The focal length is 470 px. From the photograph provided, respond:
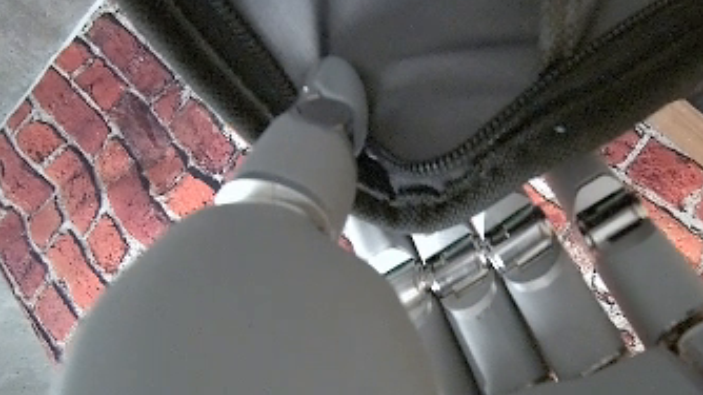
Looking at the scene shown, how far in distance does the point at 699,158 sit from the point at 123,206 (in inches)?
31.64

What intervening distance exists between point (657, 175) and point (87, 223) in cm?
83.3

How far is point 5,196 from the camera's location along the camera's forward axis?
0.96 m

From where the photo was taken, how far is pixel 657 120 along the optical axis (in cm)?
51.3

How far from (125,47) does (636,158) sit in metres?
0.87

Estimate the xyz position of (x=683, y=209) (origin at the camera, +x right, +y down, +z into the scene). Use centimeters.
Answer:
(39.1, 0.8, 48.9)

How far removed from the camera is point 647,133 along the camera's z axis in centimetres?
54.3

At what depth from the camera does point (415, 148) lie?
11.2cm

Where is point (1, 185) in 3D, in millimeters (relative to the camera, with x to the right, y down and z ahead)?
(-575, -5, 973)

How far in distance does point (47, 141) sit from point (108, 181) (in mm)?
181

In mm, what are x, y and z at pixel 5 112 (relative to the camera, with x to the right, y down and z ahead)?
(-591, -124, 1032)

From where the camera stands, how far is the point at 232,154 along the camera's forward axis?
0.73 m

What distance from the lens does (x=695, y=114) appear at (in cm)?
44.2

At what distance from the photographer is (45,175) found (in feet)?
3.08

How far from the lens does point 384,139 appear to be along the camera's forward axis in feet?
0.38

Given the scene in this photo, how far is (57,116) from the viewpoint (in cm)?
98.1

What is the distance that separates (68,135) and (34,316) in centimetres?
28.9
